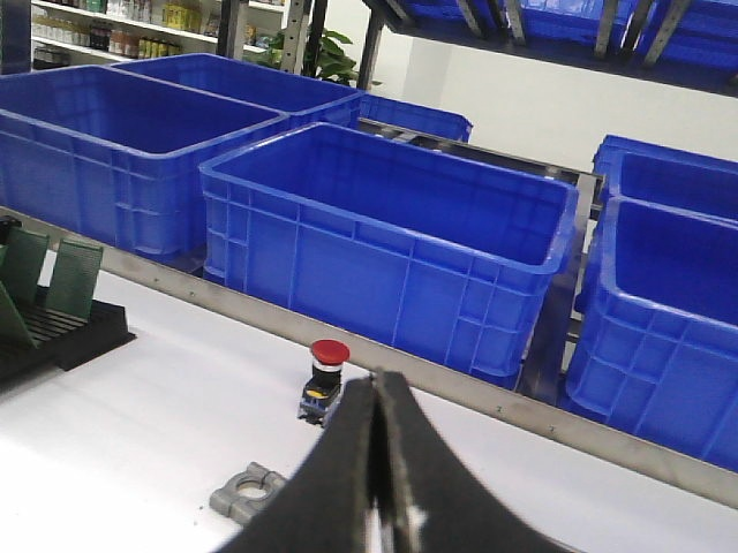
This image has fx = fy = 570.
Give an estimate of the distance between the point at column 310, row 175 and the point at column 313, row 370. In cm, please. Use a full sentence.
Between the point at column 310, row 175 and the point at column 313, row 370, the distance is 45.8 centimetres.
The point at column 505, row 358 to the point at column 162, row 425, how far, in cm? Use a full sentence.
The point at column 505, row 358 and the point at column 162, row 425 are 34.9 centimetres apart.
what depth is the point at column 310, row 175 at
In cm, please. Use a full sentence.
The distance from the camera to the point at column 310, row 175 comes out to 92.5 centimetres.
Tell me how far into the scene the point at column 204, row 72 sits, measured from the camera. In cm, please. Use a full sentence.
Measured from the camera, the point at column 204, row 72 is 133.4 centimetres away.
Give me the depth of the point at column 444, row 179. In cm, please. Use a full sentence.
The point at column 444, row 179 is at a depth of 87.4 centimetres.
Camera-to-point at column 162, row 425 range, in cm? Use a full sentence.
The point at column 162, row 425 appears at a camera distance of 50.7 centimetres.
